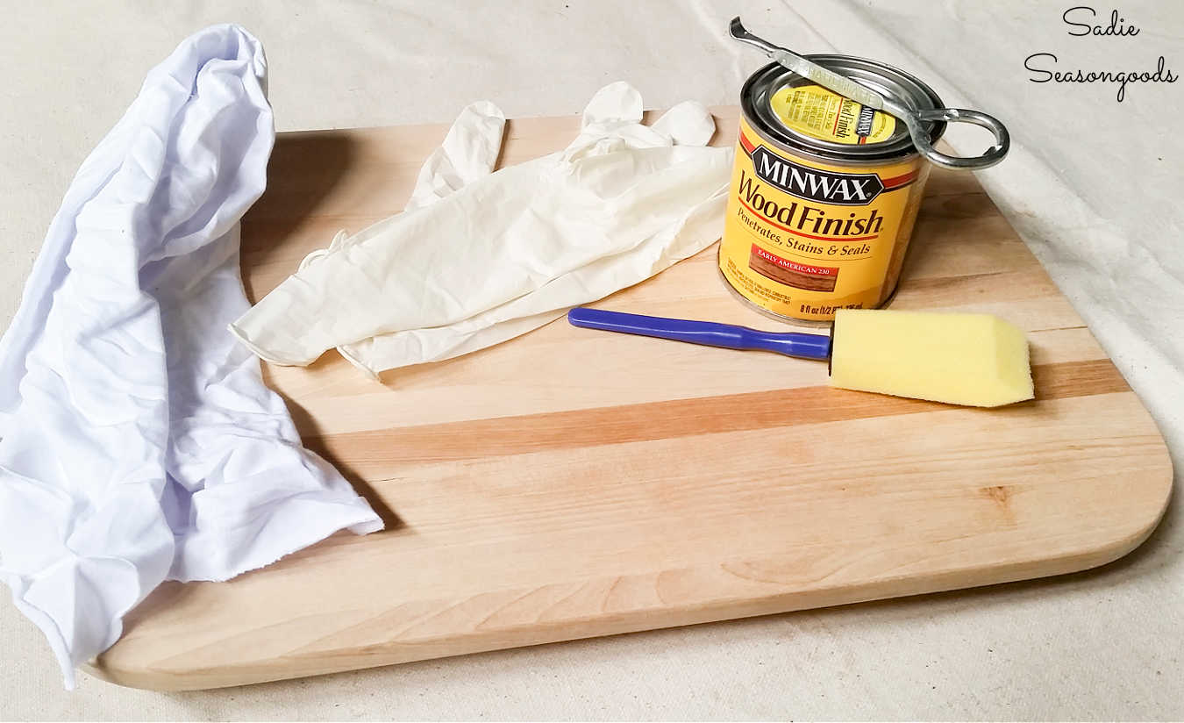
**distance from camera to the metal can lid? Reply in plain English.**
The depth is 539 mm.

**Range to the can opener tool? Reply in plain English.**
Estimated at 528 mm.

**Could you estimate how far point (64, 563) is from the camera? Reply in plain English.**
465 mm, roughly.

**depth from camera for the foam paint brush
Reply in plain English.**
530 mm or so.

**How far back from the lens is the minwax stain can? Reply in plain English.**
Roughly 521 mm from the viewpoint.

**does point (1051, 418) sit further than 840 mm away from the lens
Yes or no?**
no

